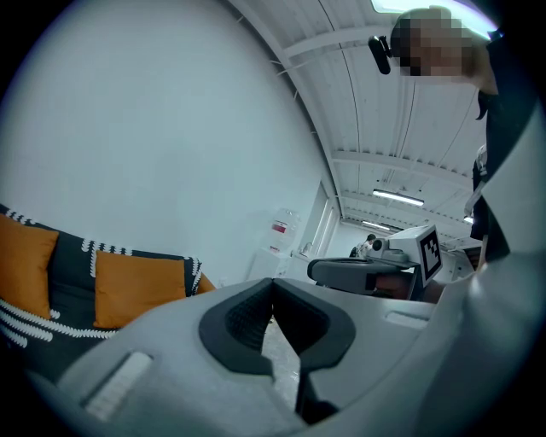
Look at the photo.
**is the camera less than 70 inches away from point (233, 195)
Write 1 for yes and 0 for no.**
1

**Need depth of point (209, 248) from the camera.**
It's 93.7 centimeters away.

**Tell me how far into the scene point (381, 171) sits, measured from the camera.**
Roughly 207.8 centimeters from the viewpoint.

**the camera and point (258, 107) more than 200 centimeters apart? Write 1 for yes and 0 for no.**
0

